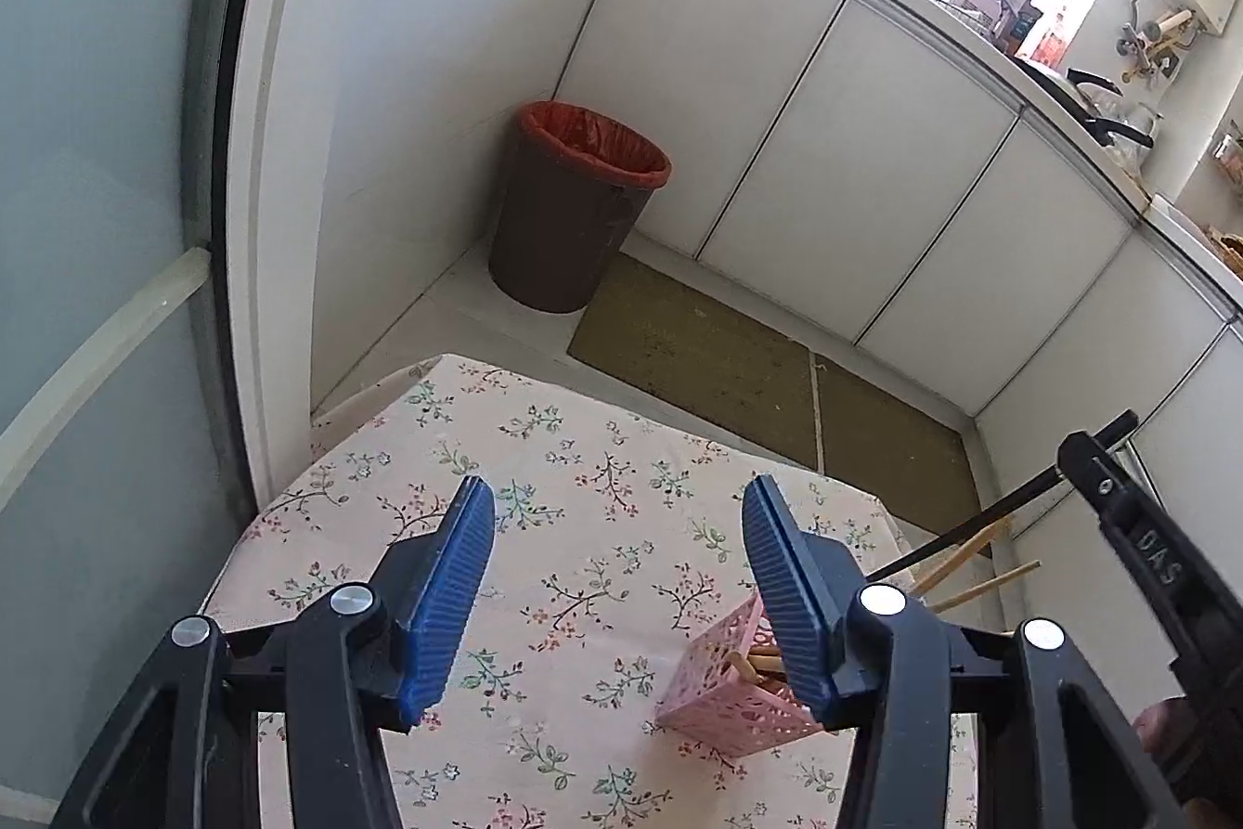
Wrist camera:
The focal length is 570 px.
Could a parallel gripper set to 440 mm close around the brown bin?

yes

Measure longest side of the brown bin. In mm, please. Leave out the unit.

366

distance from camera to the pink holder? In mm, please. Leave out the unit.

278

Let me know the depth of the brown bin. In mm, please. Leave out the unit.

823

